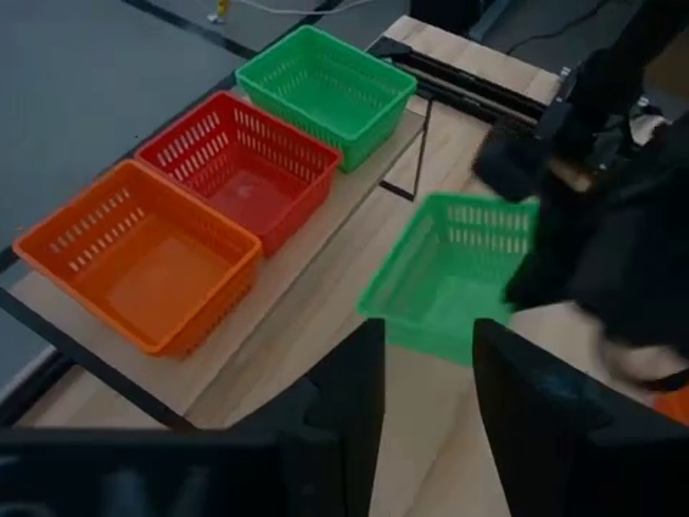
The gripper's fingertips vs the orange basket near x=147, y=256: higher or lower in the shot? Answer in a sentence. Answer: In the shot, the gripper's fingertips appear lower than the orange basket near x=147, y=256.
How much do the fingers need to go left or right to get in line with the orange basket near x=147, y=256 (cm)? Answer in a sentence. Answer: I'd say 22.7 cm left.
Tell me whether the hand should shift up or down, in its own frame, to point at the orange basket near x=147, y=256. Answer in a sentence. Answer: Shift down.
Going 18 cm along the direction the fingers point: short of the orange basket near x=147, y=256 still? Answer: yes
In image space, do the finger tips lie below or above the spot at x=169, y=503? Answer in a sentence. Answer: In the shot, the finger tips are above the spot at x=169, y=503.
